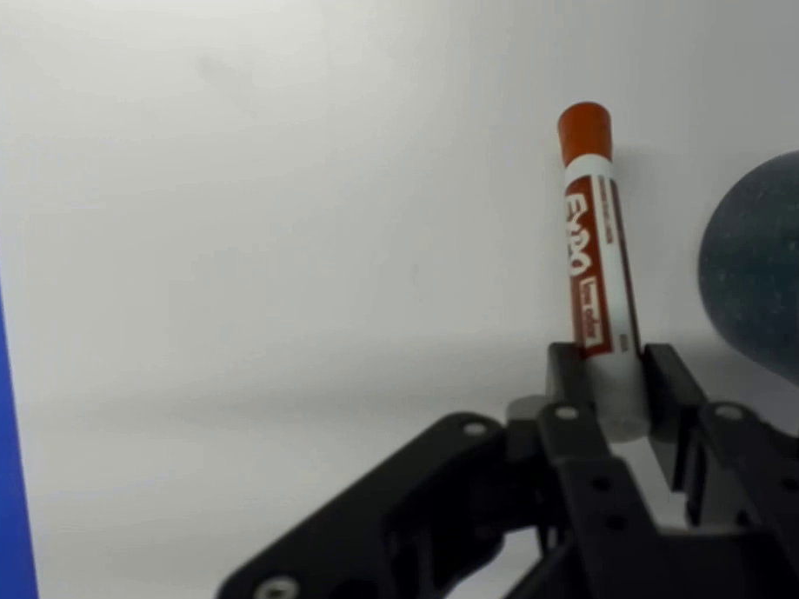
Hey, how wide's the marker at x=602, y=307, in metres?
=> 0.017 m
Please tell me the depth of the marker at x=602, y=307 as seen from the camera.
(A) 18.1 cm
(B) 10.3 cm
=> A
